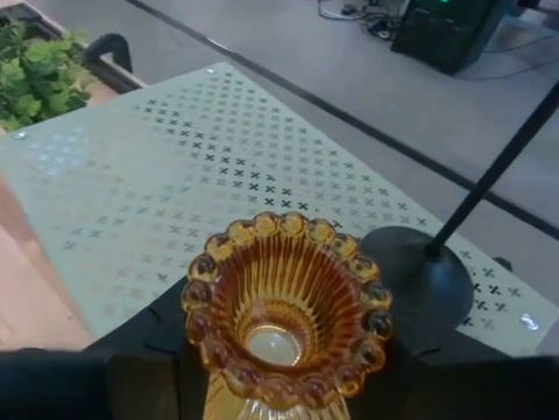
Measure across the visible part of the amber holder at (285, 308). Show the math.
Physical span ≈ 3.7 cm
Opposite edges: (185, 316), (389, 316)
Span in the image = 389 − 185 = 204 px
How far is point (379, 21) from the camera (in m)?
2.643
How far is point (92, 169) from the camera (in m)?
0.257
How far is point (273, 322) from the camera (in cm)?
8.5
